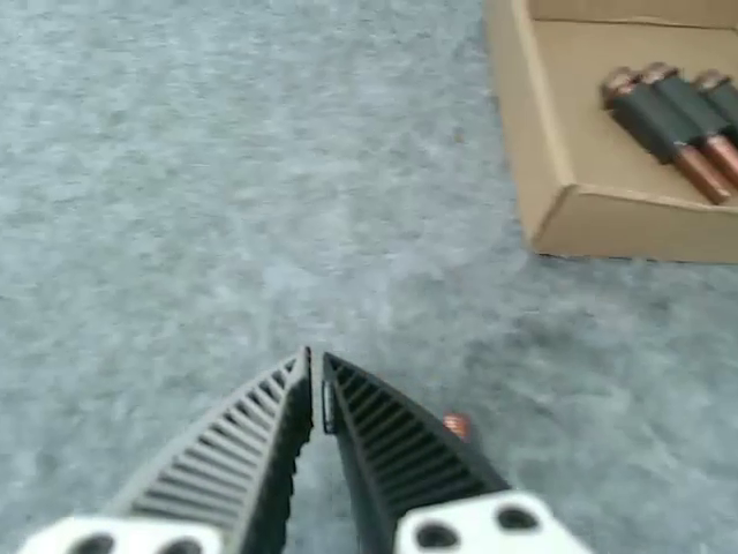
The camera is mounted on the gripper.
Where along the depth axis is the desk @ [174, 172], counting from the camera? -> 197 millimeters
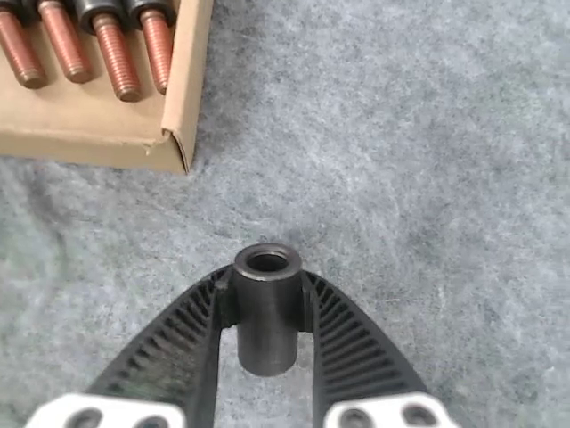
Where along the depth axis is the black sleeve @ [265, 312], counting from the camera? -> 115 millimeters
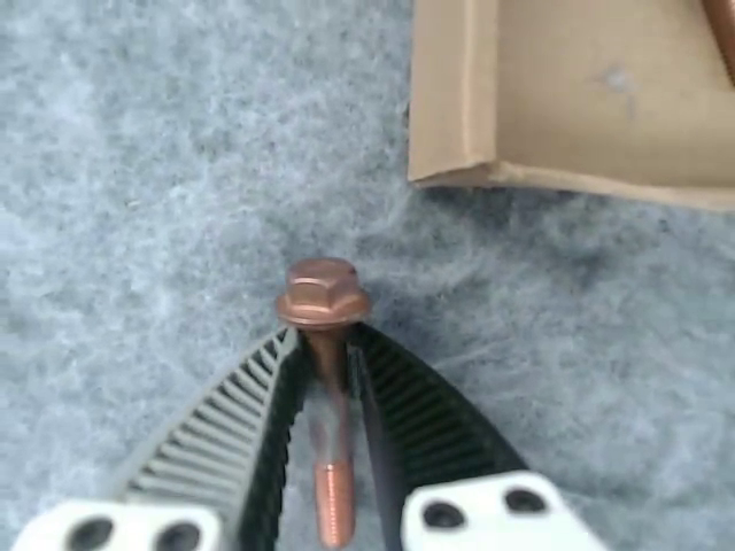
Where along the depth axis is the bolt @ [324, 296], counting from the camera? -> 111 millimeters
